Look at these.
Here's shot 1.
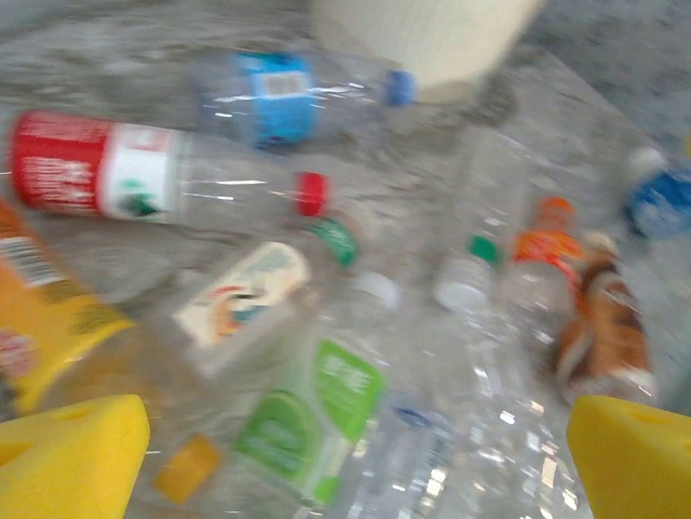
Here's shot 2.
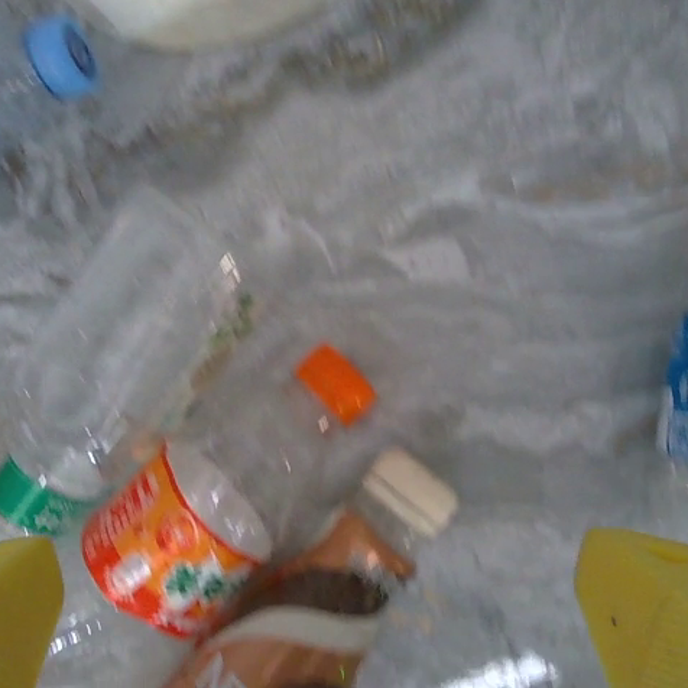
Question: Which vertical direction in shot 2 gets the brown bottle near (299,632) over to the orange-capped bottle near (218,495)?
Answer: up

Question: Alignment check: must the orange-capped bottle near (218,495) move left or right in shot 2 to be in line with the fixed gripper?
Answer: right

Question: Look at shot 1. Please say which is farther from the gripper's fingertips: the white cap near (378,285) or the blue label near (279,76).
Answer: blue label

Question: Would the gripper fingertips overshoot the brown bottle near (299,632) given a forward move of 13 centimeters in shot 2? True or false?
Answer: true

